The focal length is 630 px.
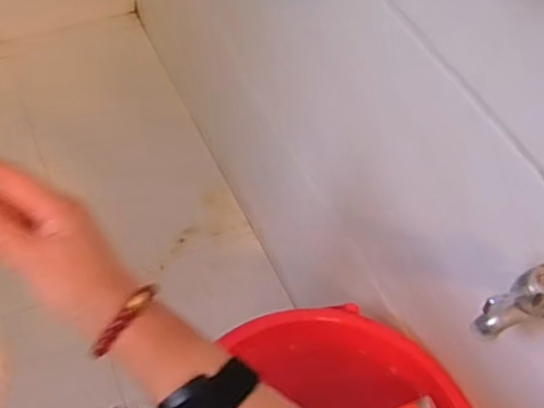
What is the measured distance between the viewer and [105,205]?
1.638m

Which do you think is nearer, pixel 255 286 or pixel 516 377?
pixel 516 377

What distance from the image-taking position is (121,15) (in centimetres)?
144.1

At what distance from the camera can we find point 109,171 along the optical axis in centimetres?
160.8

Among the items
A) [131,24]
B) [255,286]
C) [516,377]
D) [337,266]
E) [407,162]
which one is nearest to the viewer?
[516,377]

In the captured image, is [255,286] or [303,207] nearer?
[303,207]

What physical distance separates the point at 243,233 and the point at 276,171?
17.2 centimetres

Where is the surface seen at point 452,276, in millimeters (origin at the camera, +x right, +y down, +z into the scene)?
(178, 72, 631)

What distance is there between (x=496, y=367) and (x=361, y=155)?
0.275m

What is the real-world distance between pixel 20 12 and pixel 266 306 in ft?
3.074

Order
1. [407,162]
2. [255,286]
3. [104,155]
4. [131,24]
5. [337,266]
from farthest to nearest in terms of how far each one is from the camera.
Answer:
[104,155]
[131,24]
[255,286]
[337,266]
[407,162]

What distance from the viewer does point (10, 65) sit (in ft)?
4.898

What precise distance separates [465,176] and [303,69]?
32.3 centimetres

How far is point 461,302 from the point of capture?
62.7 centimetres

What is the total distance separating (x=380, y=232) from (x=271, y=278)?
1.189ft

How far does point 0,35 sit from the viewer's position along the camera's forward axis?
1459mm

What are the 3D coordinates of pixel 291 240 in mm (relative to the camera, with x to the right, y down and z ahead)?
(31, 59, 1006)

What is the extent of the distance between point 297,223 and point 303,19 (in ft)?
1.018

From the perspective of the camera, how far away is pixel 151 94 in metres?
1.520

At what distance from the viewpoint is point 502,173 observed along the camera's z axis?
526mm

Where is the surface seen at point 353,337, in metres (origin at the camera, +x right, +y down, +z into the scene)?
(0.090, 0.146, 0.696)

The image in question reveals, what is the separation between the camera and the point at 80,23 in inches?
57.52

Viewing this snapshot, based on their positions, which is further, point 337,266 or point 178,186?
point 178,186
